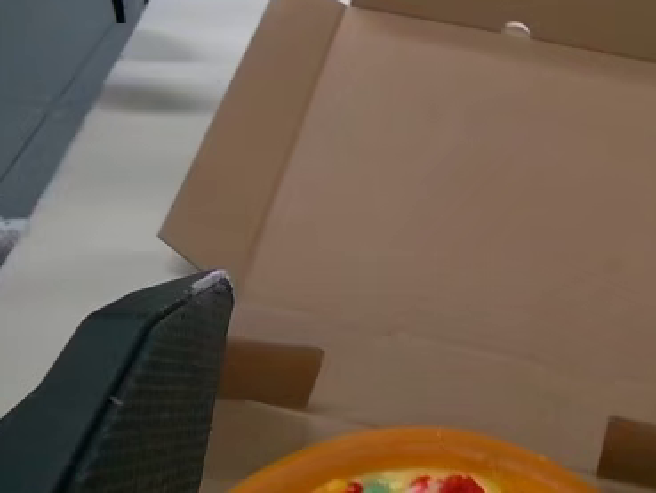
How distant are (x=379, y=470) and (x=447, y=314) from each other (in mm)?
73

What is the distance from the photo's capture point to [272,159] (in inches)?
12.68

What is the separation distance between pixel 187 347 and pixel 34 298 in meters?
0.223

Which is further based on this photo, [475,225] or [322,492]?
[475,225]

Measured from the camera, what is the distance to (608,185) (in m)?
0.318

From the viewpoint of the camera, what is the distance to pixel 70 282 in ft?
0.948

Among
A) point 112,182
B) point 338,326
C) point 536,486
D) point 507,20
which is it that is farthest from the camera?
point 507,20

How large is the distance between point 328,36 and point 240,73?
6.9cm

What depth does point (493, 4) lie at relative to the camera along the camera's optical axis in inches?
14.82

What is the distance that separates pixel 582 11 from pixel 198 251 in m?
0.245

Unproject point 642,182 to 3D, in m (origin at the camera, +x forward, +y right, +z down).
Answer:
(0.320, 0.151, -0.031)

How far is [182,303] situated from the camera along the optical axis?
8.5cm

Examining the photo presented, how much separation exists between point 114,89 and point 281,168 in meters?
0.106

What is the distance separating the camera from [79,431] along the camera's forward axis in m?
0.063

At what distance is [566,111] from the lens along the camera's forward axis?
1.161ft

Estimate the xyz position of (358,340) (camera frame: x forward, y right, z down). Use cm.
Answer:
(26.3, 1.2, 3.5)

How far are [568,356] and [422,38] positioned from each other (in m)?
0.215

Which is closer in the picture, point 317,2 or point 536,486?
point 536,486

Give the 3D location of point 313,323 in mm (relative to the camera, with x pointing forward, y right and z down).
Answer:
(268, -5, 29)

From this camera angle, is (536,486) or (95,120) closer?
(536,486)

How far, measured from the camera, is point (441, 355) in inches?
10.20

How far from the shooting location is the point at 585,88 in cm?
36.7

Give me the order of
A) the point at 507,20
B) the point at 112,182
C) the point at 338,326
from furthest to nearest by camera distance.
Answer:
the point at 507,20
the point at 112,182
the point at 338,326
